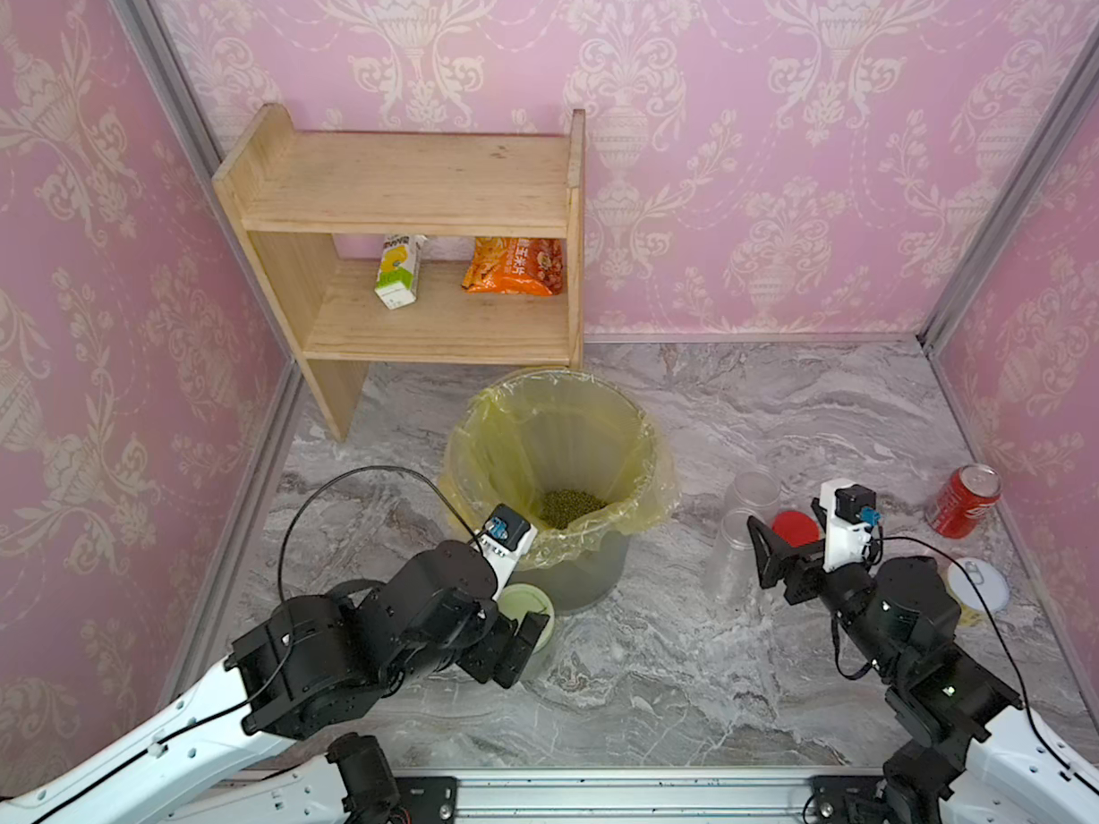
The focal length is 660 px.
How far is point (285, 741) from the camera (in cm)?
44.4
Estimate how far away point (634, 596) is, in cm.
91.8
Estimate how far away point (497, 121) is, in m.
0.944
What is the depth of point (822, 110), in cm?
92.8
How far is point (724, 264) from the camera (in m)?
1.131
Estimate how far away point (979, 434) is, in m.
1.133
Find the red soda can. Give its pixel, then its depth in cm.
(969, 492), 90.1 cm
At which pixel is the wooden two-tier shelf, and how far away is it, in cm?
(374, 248), 99.0 cm
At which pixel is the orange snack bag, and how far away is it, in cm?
(499, 266), 96.6 cm
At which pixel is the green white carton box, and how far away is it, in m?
(396, 284), 0.945 m
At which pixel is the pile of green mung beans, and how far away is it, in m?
(563, 505), 0.986 m
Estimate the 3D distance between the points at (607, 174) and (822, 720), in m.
0.798
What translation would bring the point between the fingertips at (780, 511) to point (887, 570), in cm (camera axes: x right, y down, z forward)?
4.1, 2.4, -18.3
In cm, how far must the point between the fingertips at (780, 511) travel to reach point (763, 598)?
19.3
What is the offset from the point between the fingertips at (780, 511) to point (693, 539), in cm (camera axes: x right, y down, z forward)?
-7.1, 7.3, 18.7
